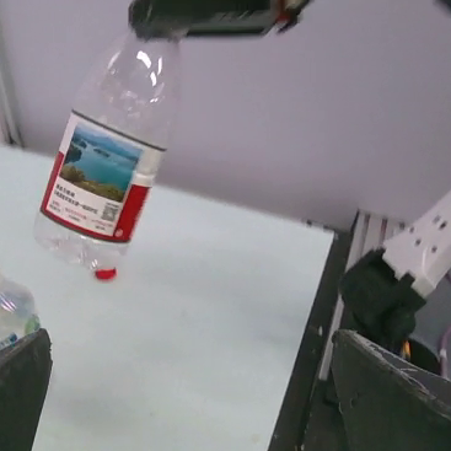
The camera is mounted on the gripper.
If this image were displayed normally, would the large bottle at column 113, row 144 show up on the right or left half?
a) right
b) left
b) left
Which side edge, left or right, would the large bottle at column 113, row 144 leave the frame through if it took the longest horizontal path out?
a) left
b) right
b) right
